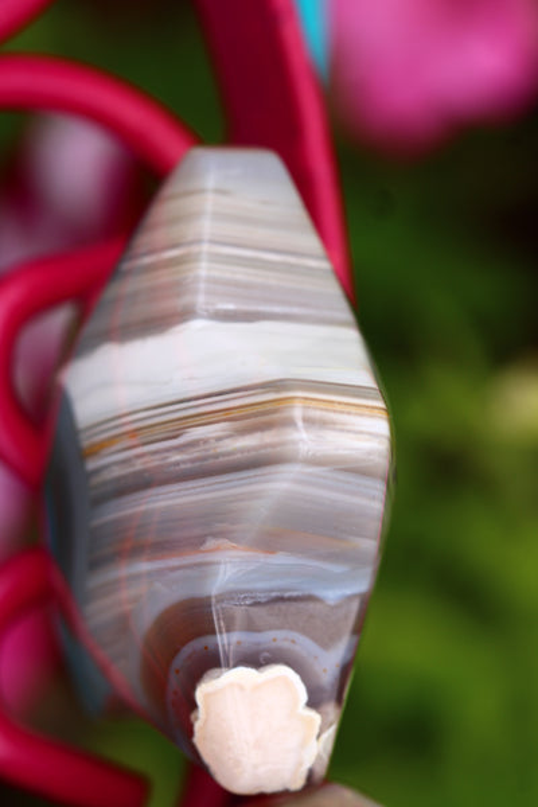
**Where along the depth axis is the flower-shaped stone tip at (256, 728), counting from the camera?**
10.3 centimetres

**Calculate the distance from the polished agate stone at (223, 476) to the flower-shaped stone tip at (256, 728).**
1.8 centimetres

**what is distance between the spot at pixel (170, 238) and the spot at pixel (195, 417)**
1.5 centimetres

